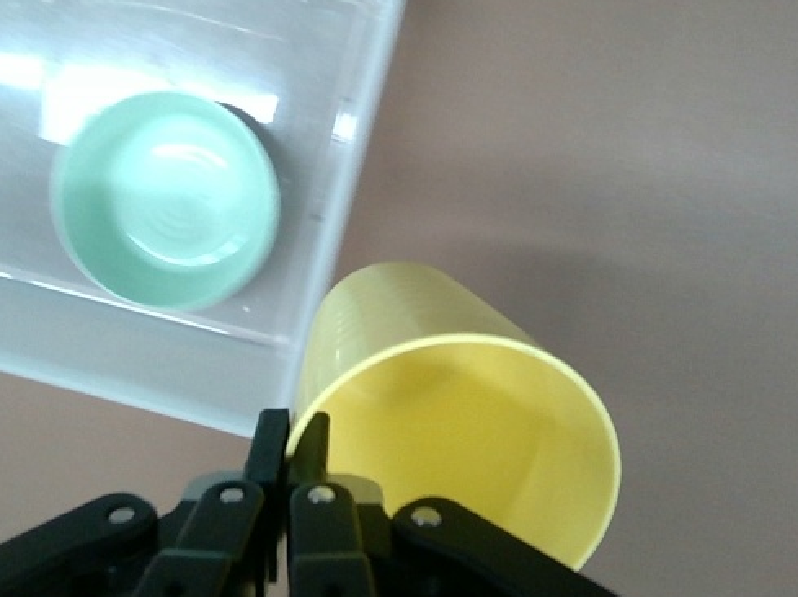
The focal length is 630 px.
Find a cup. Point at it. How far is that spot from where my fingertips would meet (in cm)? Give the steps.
Where the fingertips would meet: pixel (291, 472), depth ≈ 16.4 cm
Cup: pixel (165, 186), depth ≈ 38.5 cm
Forward = object depth − fingertip depth = 38.5 − 16.4 = 22.1 cm
Right of the fingertips ≈ -9.1 cm
Down from the fingertips ≈ -9.1 cm
Total distance = √(forward² + right² + down²) = √(22.1² + (-9.1)² + (-9.1)²) = 25.6 cm
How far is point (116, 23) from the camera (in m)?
0.371
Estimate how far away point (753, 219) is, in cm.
37.6
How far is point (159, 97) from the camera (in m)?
0.375
